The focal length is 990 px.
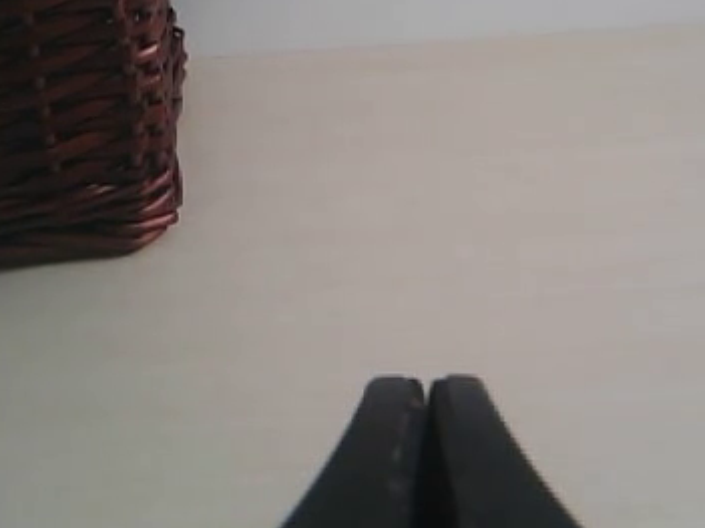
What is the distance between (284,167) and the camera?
545 millimetres

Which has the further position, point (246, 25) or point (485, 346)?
point (246, 25)

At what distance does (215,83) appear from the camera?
640 millimetres

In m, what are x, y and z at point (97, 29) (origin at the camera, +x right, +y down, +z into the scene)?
(-0.111, -0.103, 0.435)

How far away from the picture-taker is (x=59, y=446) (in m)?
0.392

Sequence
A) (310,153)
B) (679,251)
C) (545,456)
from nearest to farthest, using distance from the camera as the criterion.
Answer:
(545,456), (679,251), (310,153)

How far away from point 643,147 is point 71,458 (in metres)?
0.327

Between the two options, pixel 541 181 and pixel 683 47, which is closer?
pixel 541 181

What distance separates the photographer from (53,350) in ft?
1.437

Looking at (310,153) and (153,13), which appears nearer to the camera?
(153,13)

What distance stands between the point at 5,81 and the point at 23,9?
35 millimetres

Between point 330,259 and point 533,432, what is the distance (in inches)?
5.62

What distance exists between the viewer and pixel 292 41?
668mm

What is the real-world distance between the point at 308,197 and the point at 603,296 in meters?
0.167

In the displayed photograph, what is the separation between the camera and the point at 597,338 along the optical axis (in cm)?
40.9

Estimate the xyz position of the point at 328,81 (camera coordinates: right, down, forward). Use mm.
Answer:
(-16, -117, 628)

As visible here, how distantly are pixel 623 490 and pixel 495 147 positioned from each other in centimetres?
24.3

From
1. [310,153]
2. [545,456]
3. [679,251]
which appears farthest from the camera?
[310,153]

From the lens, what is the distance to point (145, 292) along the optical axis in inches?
18.36

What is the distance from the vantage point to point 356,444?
0.099 metres

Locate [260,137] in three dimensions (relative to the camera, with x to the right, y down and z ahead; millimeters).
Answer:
(-54, -74, 575)

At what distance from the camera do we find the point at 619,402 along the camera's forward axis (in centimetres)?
37.9
